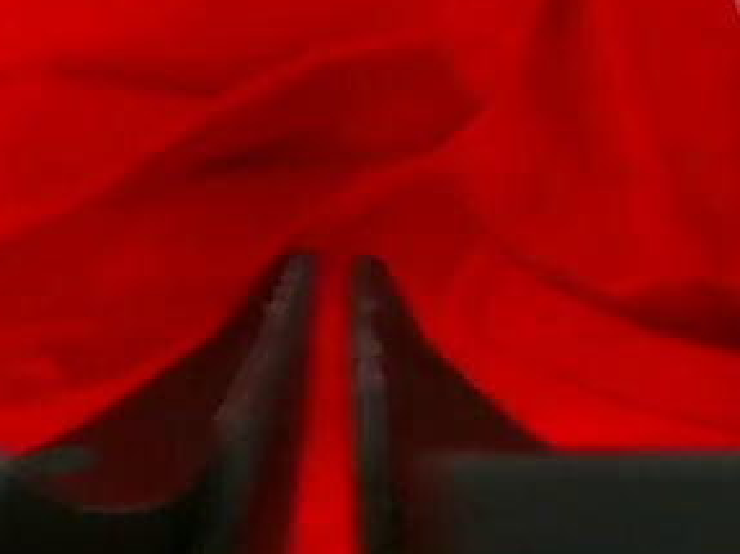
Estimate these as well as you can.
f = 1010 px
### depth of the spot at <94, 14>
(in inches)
6.4 in, roughly.

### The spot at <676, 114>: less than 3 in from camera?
No.

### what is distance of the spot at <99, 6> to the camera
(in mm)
Around 162 mm.

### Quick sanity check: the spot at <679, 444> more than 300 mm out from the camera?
No.

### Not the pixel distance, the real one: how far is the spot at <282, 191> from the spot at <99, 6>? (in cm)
roughly 4.4 cm

